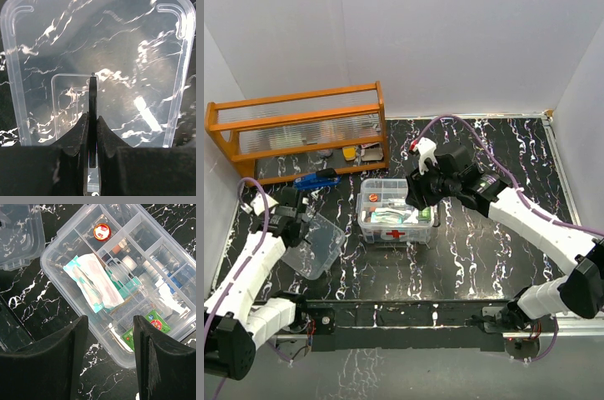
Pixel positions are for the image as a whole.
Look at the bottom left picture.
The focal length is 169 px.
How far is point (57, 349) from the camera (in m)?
0.07
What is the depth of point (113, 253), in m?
0.23
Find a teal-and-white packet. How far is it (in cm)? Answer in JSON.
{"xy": [92, 282], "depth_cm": 24.0}
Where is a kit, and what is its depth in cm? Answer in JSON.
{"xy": [68, 246], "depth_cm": 25.1}
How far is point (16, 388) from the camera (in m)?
0.05
